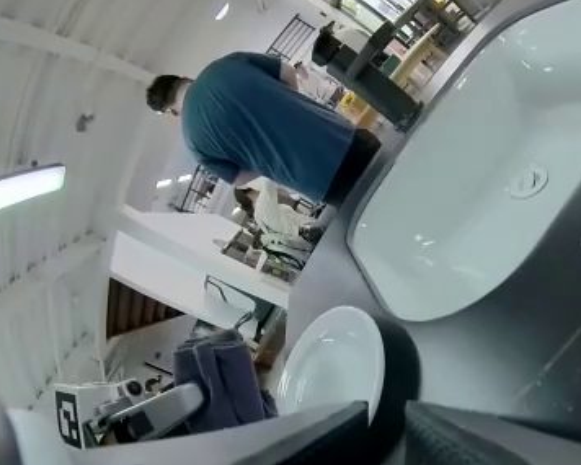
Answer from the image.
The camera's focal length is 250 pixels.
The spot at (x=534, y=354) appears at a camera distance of 5.4 cm.
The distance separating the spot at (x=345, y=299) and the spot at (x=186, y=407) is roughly 17.9 cm.
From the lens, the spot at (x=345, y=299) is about 24.4 cm away.
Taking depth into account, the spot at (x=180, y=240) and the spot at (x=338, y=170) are 250.1 cm apart.
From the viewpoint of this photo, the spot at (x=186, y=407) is 18.6 cm away.
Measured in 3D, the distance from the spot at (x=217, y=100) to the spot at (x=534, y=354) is 123.3 cm.
